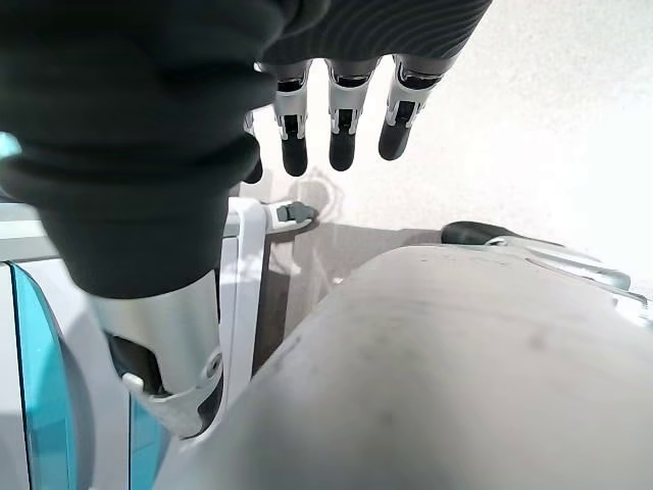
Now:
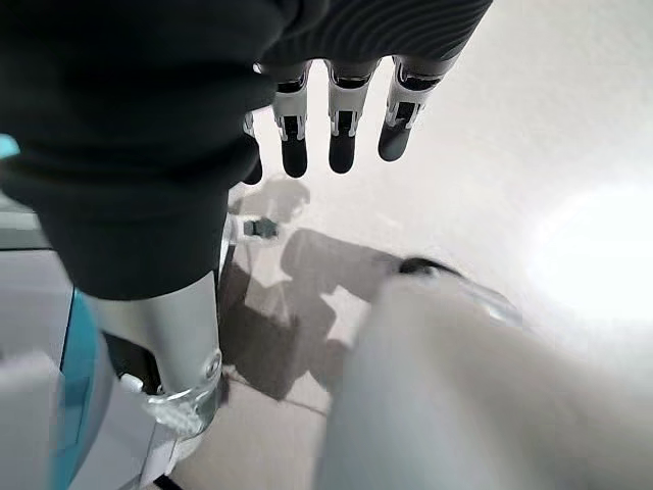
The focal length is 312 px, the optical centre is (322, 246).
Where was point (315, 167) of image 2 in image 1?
hidden
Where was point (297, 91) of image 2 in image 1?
on the gripper
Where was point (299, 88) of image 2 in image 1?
on the gripper
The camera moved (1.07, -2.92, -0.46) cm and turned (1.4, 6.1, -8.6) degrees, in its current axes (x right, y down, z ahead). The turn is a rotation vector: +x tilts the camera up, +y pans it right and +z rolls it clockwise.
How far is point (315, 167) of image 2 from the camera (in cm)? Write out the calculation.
Same point in image 1: hidden, so can't triangulate
Estimated depth ~ 78.4 cm
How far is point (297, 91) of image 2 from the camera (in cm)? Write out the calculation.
Same point in image 1: it moves with the camera, so can't triangulate
Estimated depth ~ 13.3 cm
